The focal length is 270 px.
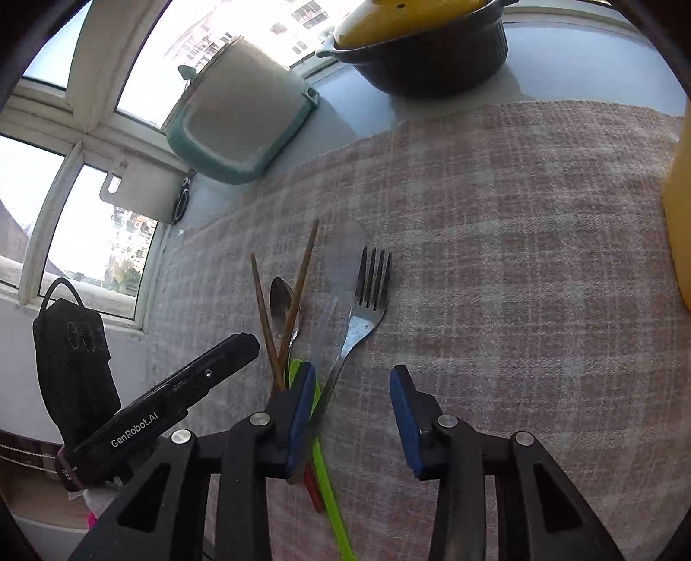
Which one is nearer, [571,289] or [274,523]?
[571,289]

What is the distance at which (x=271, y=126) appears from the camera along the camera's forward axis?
10.09 inches

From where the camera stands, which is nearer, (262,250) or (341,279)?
(341,279)

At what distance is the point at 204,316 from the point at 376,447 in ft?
0.892

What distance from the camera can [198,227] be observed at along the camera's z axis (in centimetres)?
40.1

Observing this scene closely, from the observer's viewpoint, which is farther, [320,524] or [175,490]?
[320,524]

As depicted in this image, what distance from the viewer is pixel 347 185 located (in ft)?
0.678

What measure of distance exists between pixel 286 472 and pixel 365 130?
26.1cm

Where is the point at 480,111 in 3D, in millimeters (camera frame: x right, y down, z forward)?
(101, -144, 146)

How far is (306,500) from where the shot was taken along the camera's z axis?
16.6cm

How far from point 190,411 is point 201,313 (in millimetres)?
139

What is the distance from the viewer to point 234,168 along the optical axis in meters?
0.253

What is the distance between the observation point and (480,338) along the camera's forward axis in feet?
0.419

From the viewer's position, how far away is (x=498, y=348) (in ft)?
0.396

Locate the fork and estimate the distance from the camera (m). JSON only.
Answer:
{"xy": [367, 302], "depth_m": 0.172}

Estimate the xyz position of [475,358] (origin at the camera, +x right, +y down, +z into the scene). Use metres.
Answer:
(0.067, 0.031, 0.127)

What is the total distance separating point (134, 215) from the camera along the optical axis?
0.506 meters

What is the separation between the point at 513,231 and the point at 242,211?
30.2 cm
